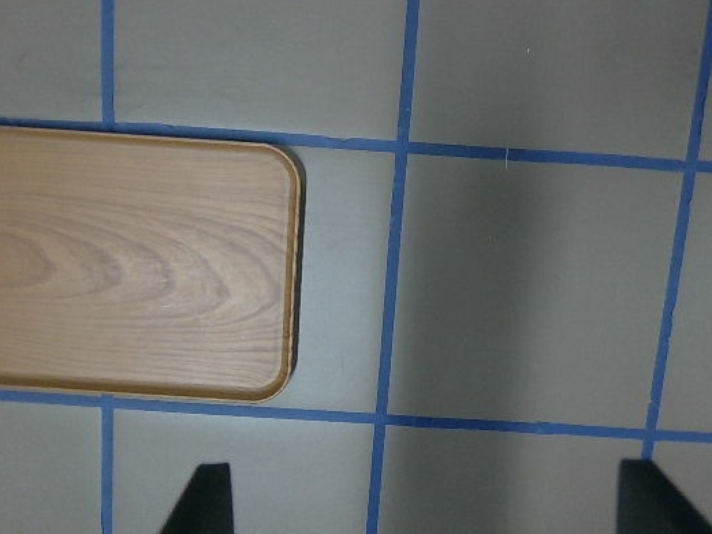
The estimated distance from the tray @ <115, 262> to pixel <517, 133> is 13.9 inches.
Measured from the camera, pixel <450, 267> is 21.2 inches away.
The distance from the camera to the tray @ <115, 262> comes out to 21.3 inches.
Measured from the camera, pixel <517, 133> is 20.3 inches away.
